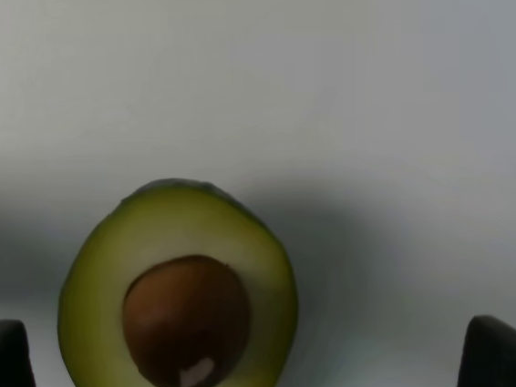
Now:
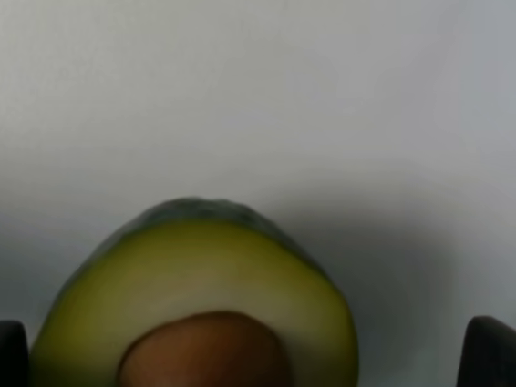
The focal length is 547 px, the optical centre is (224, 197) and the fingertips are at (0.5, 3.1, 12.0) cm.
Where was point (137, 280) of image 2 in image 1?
[133, 232]
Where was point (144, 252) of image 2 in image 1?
[138, 213]
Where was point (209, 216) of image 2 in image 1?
[180, 185]
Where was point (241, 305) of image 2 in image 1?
[207, 250]
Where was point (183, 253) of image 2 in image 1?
[164, 212]
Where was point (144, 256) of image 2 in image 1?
[138, 215]
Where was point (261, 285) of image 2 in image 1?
[220, 234]
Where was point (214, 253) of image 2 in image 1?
[185, 211]
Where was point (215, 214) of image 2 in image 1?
[185, 184]
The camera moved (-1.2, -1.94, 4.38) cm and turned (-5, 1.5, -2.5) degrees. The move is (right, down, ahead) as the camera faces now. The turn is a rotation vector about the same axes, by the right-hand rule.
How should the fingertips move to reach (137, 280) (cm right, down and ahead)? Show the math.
In image 1: (133, 232)
Lens distortion: small
Corrected for the turn = (133, 232) rotated by (5, -1.5, 2.5) degrees = (118, 180)
Parallax in y = 180 - 280 = -100 px
Pixels from centre = 180 - 197 = -17 px
Depth = (focal length · move down - pixels from centre · move ahead) / parallax = (547 · (-1.94) - (-17) · 4.38) / (-100) = (-1061.18 - (-74.46)) / (-100) = -986.72 / (-100) = 9.9 cm
Right of the camera = (x - centre x) · depth / focal length = (137 - 224) · 9.9 / 547 = -1.6 cm
Down from the camera = (y - centre y) · depth / focal length = (280 - 197) · 9.9 / 547 = 1.5 cm
Offset = (right, down, depth) - fingertips = (-1.6, 1.5, 9.9) - (0.5, 3.1, 12.0) = (-2.1, -1.6, -2.1) cm
If I closed now, would that point be between the fingertips? no
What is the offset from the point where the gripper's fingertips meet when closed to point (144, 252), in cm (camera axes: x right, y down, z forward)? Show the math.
In image 1: (138, 213)
Lens distortion: small
Corrected for the turn = (138, 213) rotated by (5, -1.5, 2.5) degrees = (124, 161)
Parallax in y = 161 - 252 = -91 px
Pixels from centre = 161 - 197 = -36 px
Depth = (focal length · move down - pixels from centre · move ahead) / parallax = (547 · (-1.94) - (-36) · 4.38) / (-91) = (-1061.18 - (-157.68)) / (-91) = -903.5 / (-91) = 9.9 cm
Right of the camera = (x - centre x) · depth / focal length = (144 - 224) · 9.9 / 547 = -1.4 cm
Down from the camera = (y - centre y) · depth / focal length = (252 - 197) · 9.9 / 547 = 1.0 cm
Offset = (right, down, depth) - fingertips = (-1.4, 1.0, 9.9) - (0.5, 3.1, 12.0) = (-1.9, -2.1, -2.1) cm
If I closed now, would that point be between the fingertips? no
